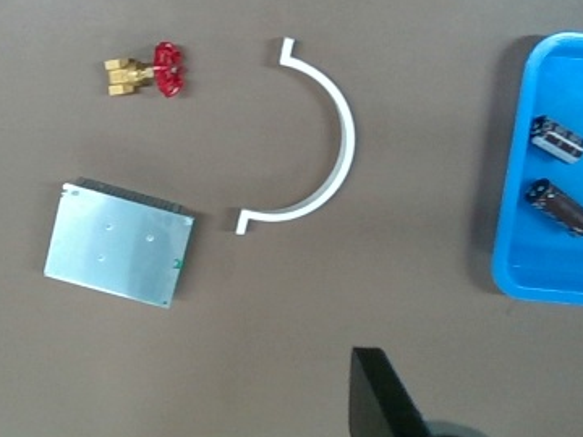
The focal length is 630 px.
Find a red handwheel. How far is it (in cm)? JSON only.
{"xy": [169, 72], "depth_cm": 58.0}
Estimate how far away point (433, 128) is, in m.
0.62
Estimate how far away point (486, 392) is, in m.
0.67
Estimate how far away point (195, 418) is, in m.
0.68
